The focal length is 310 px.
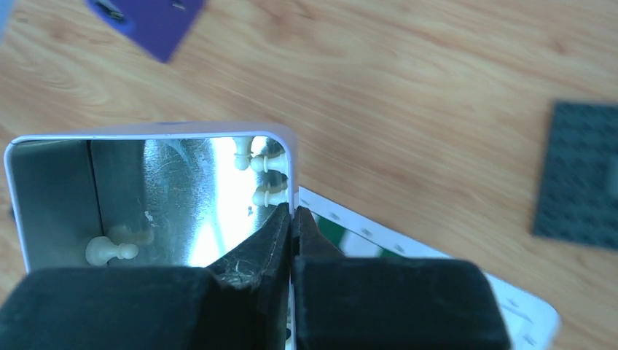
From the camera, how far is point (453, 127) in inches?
12.29

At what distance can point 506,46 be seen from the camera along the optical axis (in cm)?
30.2

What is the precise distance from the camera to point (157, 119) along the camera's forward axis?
15.79 inches

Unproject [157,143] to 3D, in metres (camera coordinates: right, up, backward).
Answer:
(-0.080, 0.016, -0.168)

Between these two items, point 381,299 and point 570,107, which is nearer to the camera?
point 381,299

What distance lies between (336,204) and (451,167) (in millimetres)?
122

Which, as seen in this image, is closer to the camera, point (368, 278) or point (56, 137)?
point (368, 278)

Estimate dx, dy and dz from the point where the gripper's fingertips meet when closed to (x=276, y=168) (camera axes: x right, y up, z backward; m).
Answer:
(-0.009, 0.021, -0.013)

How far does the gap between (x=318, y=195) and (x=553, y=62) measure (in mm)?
260

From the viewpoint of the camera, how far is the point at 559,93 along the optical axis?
0.290m

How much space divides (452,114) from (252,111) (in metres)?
0.218

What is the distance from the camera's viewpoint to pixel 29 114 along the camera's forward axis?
0.458 metres

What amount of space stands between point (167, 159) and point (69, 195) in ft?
0.155

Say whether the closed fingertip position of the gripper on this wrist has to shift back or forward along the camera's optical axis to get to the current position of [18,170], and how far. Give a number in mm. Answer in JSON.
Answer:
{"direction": "back", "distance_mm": 24}

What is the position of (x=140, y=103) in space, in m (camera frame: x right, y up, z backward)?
(-0.218, 0.091, -0.409)

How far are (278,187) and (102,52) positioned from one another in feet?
1.342

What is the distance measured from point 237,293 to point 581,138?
1.143 feet

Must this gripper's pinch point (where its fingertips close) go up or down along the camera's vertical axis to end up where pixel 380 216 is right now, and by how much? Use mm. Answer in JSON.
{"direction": "down", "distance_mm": 27}

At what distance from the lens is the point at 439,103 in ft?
1.038

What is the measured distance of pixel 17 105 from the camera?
1.524 feet

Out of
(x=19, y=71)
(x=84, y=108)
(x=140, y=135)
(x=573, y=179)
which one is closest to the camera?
(x=140, y=135)

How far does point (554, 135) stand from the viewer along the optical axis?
0.928 feet

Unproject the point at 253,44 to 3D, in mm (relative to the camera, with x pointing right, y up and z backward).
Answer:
(-63, 152, -371)

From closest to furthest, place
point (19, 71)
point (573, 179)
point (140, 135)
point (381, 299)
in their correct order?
point (381, 299) < point (140, 135) < point (573, 179) < point (19, 71)

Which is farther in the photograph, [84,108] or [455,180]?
[84,108]

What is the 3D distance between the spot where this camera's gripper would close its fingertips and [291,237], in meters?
0.044

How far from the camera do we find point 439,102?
1.038ft
